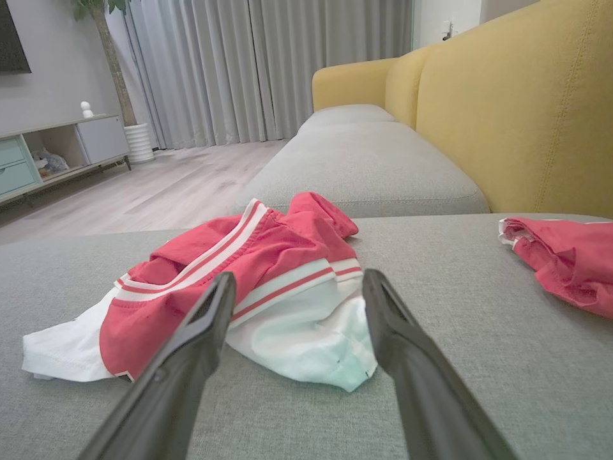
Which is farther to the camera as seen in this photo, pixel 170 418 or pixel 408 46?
pixel 408 46

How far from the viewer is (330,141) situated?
1094mm

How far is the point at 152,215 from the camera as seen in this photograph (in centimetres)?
172.3

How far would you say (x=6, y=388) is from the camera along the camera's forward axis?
21.3 cm

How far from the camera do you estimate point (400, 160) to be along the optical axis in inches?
31.31

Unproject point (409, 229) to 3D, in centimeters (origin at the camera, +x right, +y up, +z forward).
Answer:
(13.1, 0.0, 40.9)

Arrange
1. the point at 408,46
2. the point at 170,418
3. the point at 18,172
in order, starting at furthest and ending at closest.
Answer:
the point at 408,46, the point at 18,172, the point at 170,418

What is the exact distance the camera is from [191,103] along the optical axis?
3.700m

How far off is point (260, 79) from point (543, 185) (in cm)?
348.5

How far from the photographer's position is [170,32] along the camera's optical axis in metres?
3.447

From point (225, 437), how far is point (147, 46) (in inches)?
170.18

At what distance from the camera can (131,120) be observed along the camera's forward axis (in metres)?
3.167

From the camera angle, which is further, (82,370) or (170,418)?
(82,370)

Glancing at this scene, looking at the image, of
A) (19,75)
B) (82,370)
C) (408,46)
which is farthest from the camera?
(408,46)

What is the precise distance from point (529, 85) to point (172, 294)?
0.668 metres

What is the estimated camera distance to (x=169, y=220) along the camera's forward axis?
162.0cm

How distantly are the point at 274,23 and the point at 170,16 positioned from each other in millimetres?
1115

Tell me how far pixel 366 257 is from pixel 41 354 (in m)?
0.297

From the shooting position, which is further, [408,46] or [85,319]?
[408,46]

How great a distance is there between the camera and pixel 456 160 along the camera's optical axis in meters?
0.917

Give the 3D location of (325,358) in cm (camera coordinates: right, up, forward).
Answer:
(1.2, -8.1, 19.4)

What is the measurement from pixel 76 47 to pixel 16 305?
11.450ft

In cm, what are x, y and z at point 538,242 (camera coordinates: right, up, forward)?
(21.3, -1.2, 29.2)
